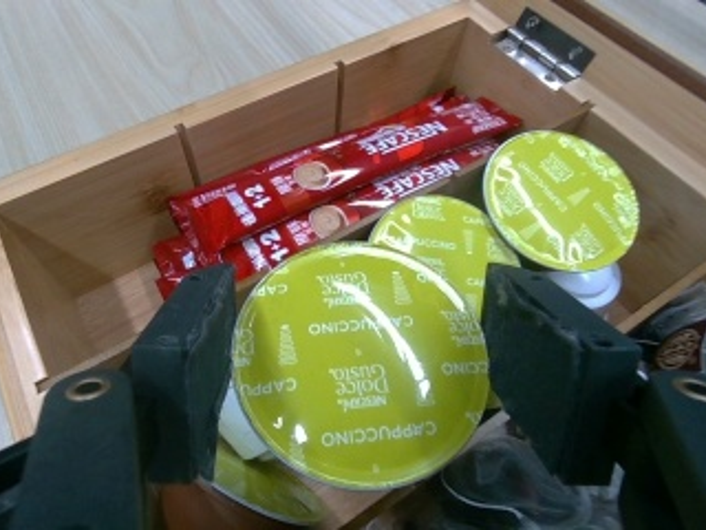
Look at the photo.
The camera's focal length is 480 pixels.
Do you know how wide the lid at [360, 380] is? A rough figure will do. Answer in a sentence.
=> I'd put it at 46 millimetres.
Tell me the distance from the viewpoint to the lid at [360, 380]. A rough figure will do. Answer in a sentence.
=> The depth is 85 millimetres.
